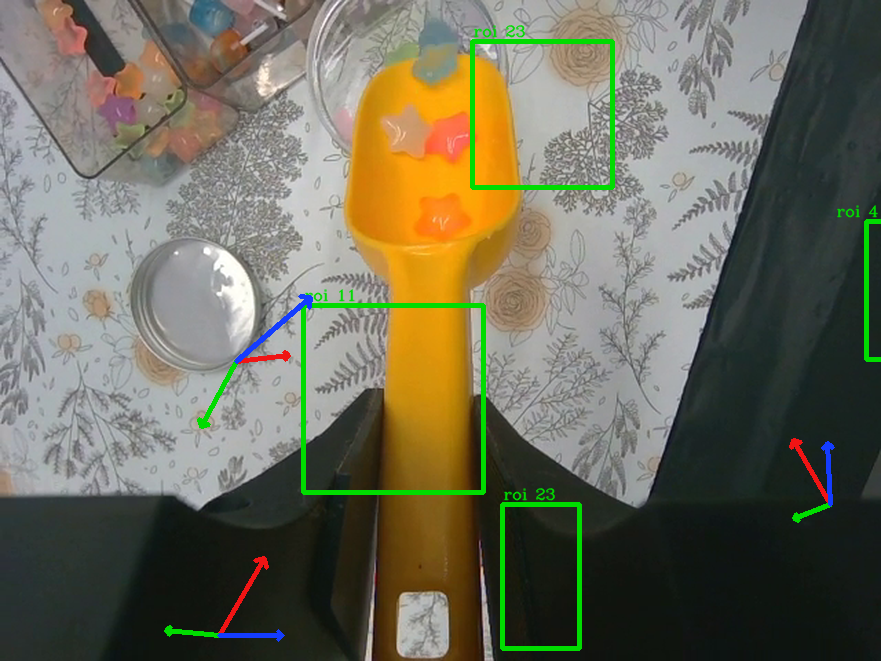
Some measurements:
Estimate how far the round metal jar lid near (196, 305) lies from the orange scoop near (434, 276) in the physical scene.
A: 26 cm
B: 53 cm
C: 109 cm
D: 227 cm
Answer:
A
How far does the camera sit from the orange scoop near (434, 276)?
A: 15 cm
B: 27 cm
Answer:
A
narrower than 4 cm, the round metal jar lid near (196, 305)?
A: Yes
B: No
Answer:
B
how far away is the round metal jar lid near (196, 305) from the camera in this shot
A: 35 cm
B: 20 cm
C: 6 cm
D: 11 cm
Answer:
A
